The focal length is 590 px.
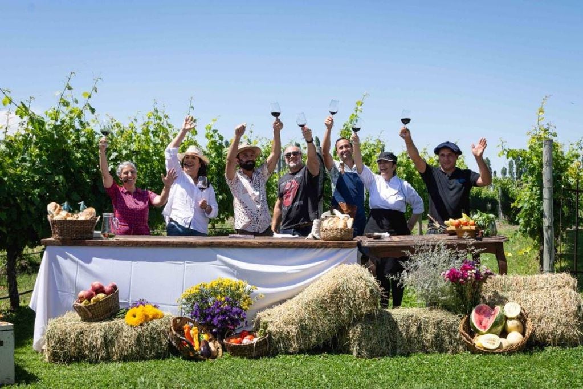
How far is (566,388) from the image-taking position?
3877 mm

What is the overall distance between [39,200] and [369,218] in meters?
3.59

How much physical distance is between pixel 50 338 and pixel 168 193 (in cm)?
177

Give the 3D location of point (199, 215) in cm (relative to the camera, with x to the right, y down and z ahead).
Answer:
(-89, 21, 575)

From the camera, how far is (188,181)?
574cm

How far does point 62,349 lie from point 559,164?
6.70m

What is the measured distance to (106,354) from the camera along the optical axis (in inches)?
184

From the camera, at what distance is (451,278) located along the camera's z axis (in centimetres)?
481

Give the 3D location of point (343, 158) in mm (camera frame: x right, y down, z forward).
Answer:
(519, -362, 5930)

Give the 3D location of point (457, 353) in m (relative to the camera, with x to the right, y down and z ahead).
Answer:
(1.33, 1.28, 4.77)

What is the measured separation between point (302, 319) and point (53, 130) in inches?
156

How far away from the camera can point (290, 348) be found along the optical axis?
4770 mm

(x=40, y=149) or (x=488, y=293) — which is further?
(x=40, y=149)

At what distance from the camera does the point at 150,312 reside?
15.9ft

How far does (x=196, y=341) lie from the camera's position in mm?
4742

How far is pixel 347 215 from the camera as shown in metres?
5.22

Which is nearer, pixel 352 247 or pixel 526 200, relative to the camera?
pixel 352 247

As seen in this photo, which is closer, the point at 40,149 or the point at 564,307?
the point at 564,307

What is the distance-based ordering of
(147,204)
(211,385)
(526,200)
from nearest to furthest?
(211,385) → (147,204) → (526,200)

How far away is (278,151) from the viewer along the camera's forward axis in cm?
566

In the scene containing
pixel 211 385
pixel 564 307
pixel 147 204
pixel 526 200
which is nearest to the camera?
pixel 211 385

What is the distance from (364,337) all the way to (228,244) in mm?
1389

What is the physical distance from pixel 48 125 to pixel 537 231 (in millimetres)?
6570
